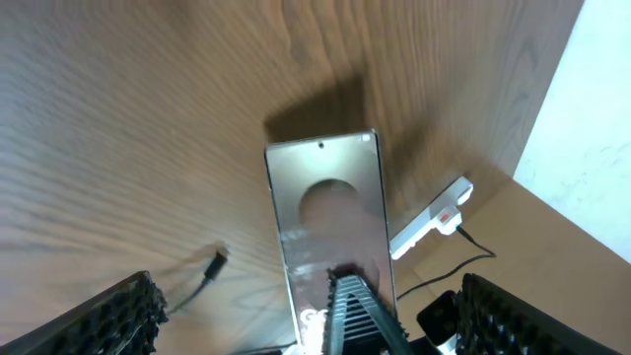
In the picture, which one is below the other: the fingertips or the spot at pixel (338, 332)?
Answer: In the picture, the spot at pixel (338, 332) is below the fingertips.
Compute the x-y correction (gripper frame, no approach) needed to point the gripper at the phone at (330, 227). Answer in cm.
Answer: Move 0.9 centimetres right and 5.5 centimetres down.
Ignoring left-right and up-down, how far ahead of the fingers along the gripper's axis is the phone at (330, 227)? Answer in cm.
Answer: 11.2 centimetres in the pointing direction.
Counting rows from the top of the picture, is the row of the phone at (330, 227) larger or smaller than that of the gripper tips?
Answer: The row number is smaller for the phone at (330, 227).
